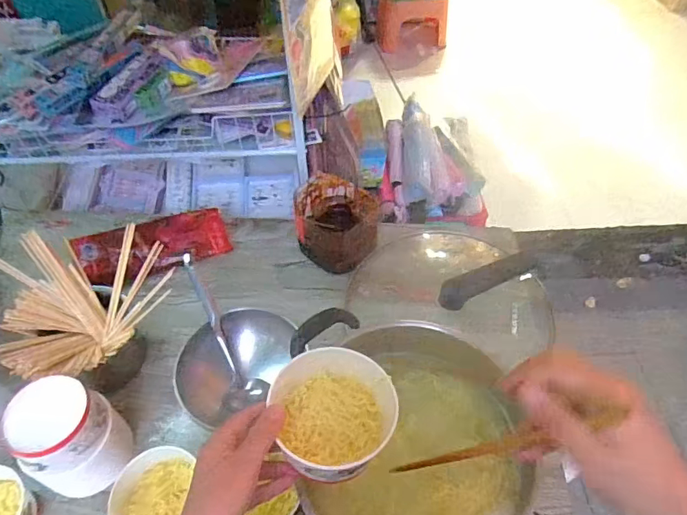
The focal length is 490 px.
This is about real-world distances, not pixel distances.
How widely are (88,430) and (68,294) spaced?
227mm

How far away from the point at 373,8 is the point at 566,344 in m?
1.834

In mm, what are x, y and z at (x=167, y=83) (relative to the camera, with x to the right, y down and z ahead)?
(-313, -309, 876)

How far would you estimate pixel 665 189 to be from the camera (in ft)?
6.644

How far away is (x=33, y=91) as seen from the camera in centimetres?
83.0

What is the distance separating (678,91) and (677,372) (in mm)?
1125

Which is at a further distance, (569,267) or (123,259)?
(569,267)

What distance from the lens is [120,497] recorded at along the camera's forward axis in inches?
23.00

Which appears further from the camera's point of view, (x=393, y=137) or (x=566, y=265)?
(x=566, y=265)

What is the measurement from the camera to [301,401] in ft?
1.477

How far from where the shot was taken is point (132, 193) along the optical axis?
3.654 ft

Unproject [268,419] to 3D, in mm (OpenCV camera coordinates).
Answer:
(-60, 129, 392)

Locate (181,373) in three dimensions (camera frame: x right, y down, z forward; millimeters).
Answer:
(-216, 155, 656)

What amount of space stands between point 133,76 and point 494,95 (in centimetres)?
198.9

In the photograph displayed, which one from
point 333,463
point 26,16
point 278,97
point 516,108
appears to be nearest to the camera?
point 333,463

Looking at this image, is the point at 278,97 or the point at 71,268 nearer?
the point at 71,268

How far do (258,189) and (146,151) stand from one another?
0.837 ft

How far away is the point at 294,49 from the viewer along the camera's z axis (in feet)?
2.314

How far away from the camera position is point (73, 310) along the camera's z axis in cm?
71.2

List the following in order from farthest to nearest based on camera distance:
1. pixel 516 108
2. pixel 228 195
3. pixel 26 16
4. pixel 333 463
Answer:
pixel 516 108, pixel 26 16, pixel 228 195, pixel 333 463

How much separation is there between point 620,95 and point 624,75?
0.080m

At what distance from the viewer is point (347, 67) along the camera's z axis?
93.13 inches

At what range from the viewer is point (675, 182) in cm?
200.1
